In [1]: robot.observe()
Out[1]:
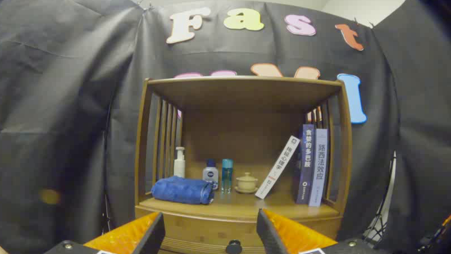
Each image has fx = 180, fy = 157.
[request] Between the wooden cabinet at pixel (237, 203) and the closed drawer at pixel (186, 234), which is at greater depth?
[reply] The wooden cabinet.
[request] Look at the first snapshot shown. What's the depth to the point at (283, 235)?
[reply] 9.5 cm.
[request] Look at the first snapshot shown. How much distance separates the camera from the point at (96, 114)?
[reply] 71.6 cm.
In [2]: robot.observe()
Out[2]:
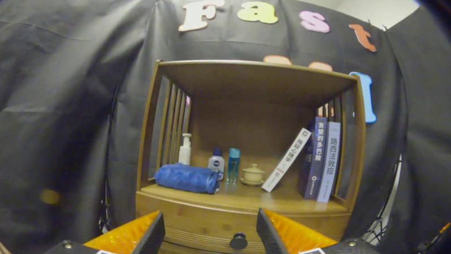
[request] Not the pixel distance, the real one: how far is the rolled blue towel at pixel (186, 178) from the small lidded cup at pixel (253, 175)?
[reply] 26.3 cm.
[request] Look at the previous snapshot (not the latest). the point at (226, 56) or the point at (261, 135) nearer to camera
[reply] The point at (261, 135).
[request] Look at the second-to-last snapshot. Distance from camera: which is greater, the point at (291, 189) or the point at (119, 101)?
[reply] The point at (119, 101).
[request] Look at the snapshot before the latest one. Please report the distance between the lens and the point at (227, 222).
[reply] 38.0 cm.
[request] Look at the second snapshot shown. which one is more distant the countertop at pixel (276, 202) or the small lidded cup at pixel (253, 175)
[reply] The small lidded cup.
